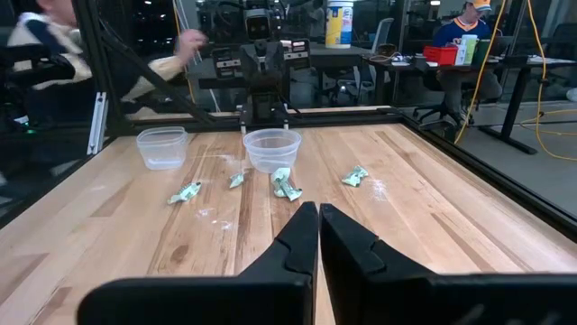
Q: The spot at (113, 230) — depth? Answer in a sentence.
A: The distance from the camera to the spot at (113, 230) is 37.4 centimeters.
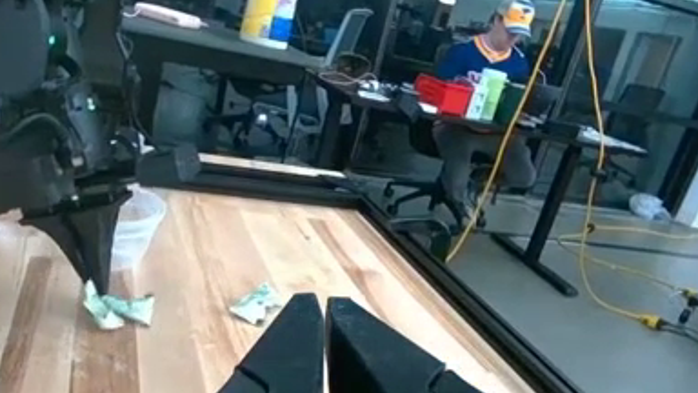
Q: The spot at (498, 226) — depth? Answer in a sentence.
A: The distance from the camera to the spot at (498, 226) is 352.5 centimeters.
